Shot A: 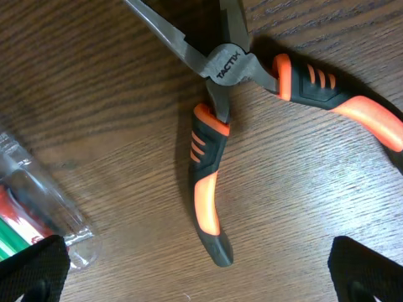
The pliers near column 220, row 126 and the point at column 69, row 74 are 7.2 centimetres apart.
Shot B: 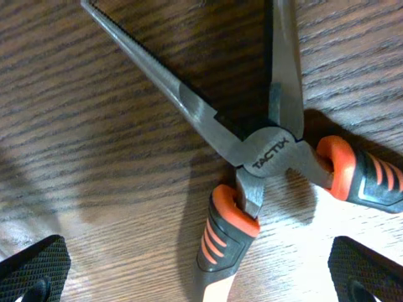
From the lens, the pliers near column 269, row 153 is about 7.7 centimetres away.
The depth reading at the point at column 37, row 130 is 8.5 centimetres.
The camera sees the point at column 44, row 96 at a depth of 8.1 centimetres.
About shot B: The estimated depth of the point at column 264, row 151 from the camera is 7.6 centimetres.
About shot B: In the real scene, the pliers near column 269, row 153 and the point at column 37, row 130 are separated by 7.2 centimetres, point to point.
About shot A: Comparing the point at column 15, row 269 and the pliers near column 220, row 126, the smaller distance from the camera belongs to the point at column 15, row 269.
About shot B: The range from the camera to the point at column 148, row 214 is 10.2 centimetres.
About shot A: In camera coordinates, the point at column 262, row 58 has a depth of 11.7 centimetres.
